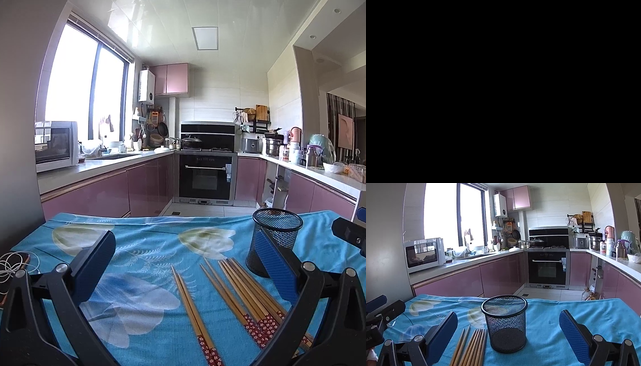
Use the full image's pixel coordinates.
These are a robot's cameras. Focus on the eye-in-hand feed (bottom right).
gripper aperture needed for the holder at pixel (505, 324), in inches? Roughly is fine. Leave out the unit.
3
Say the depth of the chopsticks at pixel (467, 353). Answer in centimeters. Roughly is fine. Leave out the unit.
21
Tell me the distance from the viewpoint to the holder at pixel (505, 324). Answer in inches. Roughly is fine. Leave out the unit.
8
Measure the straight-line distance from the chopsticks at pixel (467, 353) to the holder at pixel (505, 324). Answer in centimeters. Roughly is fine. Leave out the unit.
11
